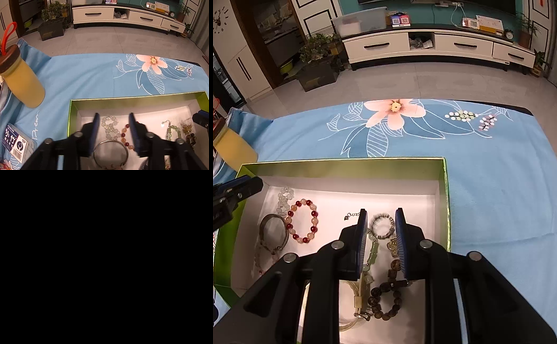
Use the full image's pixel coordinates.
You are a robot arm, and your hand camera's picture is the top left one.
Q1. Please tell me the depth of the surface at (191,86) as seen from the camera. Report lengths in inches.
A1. It's roughly 9.7 in from the lens.

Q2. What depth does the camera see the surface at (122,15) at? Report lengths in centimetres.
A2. The surface at (122,15) sits about 134.0 cm away.

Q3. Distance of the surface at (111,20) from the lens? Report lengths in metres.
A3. 1.335 m, roughly.

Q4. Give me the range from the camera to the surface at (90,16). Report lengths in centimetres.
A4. That's 126.2 cm.

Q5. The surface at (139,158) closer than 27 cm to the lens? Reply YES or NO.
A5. YES

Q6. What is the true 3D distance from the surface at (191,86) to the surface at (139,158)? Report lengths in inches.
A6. They're about 11.1 in apart.

